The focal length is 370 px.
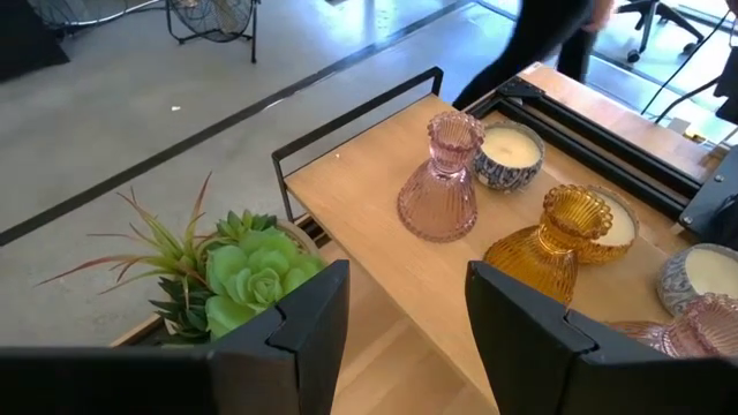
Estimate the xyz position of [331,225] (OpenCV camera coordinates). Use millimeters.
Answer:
(-34, 12, 315)

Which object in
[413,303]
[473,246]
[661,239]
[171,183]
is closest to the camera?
[413,303]

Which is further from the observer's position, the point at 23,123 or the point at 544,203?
the point at 23,123

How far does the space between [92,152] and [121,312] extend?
90.3 cm

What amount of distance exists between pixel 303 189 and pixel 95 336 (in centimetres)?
135.0

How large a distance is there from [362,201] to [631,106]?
2.213 meters

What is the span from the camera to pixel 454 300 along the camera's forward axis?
0.279 meters

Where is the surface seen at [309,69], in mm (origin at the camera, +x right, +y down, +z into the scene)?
(-366, -826, 2173)

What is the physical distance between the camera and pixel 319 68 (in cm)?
218.2

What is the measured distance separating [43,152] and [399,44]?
1993 millimetres

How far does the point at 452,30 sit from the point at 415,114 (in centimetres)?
237.1

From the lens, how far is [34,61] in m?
2.084

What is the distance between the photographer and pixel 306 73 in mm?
2157

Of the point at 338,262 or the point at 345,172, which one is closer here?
the point at 338,262

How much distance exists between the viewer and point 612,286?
11.47 inches

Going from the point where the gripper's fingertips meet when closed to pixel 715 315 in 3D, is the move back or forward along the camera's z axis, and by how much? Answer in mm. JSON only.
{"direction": "forward", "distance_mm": 71}

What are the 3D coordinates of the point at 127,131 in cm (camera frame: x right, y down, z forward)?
(-122.4, -39.6, 184.8)

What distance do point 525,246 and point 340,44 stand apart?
7.745ft

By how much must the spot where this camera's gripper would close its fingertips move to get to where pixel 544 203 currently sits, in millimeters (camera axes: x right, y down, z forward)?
(93, -24, 114)

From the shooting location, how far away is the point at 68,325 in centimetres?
127.6

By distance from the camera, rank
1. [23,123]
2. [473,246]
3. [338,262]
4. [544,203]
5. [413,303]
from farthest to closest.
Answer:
[23,123] > [473,246] > [413,303] > [544,203] > [338,262]

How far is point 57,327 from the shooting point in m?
1.269

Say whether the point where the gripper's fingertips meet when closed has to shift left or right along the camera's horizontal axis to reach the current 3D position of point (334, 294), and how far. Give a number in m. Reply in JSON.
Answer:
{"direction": "left", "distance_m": 0.018}

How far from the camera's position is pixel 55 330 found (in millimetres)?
1266

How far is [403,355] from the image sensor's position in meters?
0.399

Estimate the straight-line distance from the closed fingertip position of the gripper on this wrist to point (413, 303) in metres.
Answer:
0.175

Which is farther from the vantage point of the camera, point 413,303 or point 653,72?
point 653,72
